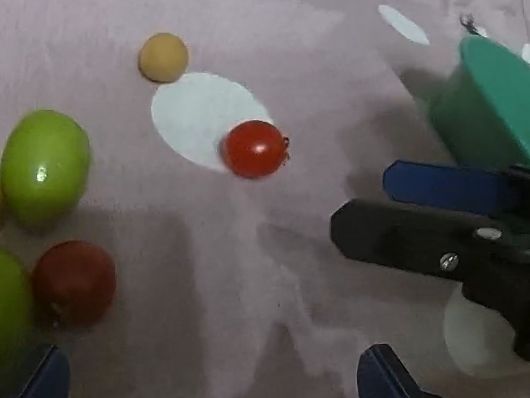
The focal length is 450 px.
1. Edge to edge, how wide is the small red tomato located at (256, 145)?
about 2.9 cm
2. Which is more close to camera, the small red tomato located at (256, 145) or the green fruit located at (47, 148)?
the green fruit
